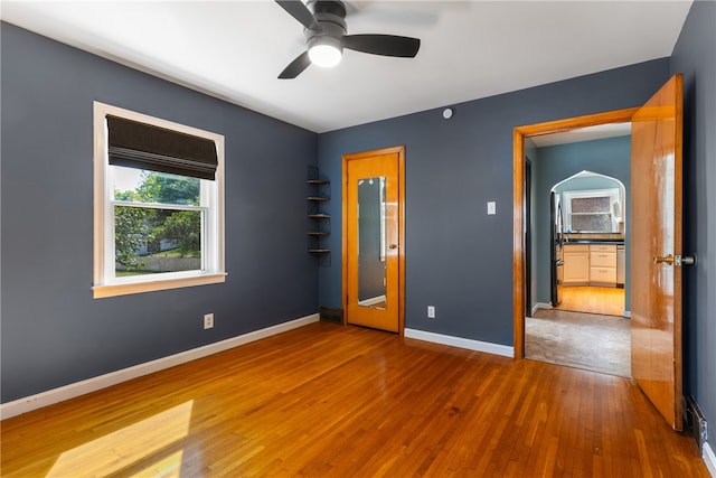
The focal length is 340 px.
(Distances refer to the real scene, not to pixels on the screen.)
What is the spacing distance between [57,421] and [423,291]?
10.2 ft

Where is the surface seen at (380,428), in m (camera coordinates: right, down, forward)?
(0.14, 1.13, 2.03)

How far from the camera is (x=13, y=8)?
2000 mm

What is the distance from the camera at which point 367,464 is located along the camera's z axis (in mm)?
1706

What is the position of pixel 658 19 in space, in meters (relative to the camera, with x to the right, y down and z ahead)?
(1.86, -1.36, 2.11)

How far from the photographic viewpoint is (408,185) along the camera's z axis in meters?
3.85

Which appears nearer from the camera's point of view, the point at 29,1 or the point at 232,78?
the point at 29,1

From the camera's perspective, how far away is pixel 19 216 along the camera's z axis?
85.8 inches

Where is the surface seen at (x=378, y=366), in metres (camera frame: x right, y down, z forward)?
(0.18, 1.12, 2.97)

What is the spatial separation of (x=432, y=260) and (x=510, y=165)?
1.22 metres

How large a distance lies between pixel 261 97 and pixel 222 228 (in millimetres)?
1356

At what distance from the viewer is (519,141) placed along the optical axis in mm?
3186

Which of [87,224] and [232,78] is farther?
[232,78]

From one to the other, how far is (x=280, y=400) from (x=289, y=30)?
2.50 m

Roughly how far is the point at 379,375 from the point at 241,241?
6.49 ft

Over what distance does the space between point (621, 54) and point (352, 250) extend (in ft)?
10.2

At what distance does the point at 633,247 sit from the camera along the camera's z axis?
2.63 meters

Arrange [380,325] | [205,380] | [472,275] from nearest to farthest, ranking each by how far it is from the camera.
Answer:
[205,380] < [472,275] < [380,325]

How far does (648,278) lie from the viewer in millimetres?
2316

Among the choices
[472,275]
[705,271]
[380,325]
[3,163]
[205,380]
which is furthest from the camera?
[380,325]

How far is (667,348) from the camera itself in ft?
6.63

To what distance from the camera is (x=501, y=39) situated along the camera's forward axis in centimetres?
233
